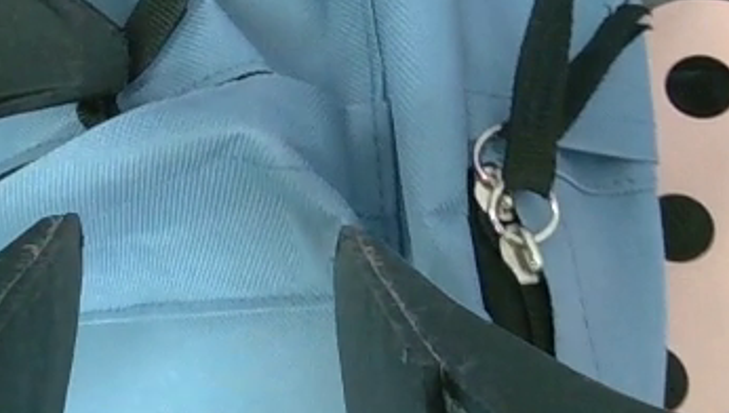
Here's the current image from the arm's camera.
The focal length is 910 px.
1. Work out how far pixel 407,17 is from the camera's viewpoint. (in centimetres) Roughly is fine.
about 20 centimetres
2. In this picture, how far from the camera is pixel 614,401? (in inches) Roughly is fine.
about 3 inches
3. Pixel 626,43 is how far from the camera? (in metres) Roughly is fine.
about 0.20 metres
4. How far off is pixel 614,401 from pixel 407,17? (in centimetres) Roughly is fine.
about 13 centimetres
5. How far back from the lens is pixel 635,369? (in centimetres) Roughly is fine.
about 19 centimetres
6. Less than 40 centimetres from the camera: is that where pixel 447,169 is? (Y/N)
Y
